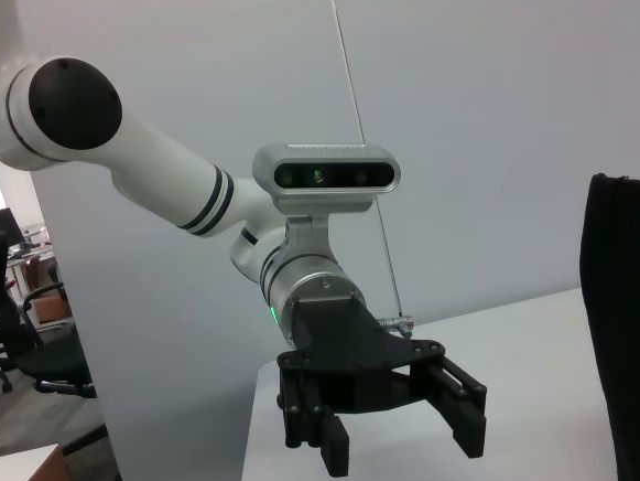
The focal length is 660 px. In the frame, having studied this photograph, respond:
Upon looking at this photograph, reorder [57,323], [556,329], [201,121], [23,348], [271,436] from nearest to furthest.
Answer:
[271,436], [556,329], [201,121], [23,348], [57,323]

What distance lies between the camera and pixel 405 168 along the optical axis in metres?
0.829

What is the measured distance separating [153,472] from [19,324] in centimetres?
246.7

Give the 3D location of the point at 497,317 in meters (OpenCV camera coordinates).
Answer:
(0.211, 0.091, 0.791)

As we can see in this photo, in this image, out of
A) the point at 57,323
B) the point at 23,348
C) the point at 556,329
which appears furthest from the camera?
the point at 57,323

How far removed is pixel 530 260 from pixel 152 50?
0.532 meters

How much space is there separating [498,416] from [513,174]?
1.276 feet

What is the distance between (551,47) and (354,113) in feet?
0.834

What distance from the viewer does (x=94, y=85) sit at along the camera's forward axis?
17.40 inches

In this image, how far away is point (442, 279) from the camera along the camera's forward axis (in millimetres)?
849

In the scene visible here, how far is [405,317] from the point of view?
837mm

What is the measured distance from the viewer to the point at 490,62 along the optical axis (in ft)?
2.686

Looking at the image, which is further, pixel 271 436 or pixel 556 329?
pixel 556 329

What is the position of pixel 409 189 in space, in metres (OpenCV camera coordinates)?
(0.112, -0.064, 0.833)

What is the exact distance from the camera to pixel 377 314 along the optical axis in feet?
2.795

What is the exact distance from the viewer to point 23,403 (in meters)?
3.163

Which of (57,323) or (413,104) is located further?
(57,323)

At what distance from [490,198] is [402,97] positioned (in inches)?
6.60

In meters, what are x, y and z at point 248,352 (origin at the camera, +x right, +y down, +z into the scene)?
(-0.091, 0.143, 0.850)

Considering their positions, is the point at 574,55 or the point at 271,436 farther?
the point at 574,55

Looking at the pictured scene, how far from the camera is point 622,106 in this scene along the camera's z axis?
0.830 meters

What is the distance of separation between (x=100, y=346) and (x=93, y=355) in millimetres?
15

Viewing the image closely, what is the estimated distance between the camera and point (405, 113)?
32.28 inches
